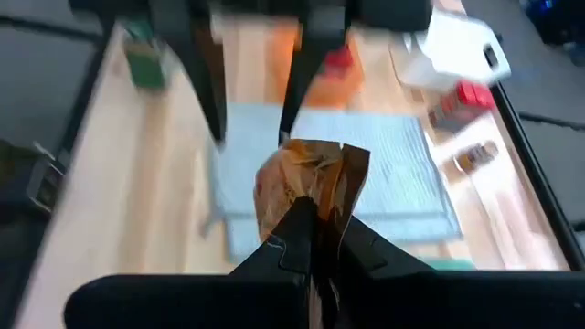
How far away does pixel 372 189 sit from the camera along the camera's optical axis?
438mm

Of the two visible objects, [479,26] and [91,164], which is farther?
[479,26]

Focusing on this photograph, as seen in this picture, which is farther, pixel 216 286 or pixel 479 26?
pixel 479 26

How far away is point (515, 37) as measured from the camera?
2.578 meters

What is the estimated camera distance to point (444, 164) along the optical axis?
50.6 cm

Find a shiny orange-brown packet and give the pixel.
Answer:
(311, 178)

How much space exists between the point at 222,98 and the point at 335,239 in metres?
0.147

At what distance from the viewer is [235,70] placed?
481 millimetres

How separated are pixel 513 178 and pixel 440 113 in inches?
7.15

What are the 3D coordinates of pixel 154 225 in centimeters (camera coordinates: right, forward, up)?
(-15.7, 34.3, -7.3)

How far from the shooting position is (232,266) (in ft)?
1.129

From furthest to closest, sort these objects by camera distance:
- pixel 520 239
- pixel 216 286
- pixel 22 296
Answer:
pixel 520 239
pixel 22 296
pixel 216 286

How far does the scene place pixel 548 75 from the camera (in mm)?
2419

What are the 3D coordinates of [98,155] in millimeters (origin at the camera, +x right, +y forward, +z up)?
(-236, 361, 7)

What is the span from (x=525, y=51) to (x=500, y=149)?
2679 mm

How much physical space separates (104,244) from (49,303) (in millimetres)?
67

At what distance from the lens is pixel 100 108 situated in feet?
1.281

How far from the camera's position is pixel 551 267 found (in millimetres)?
462
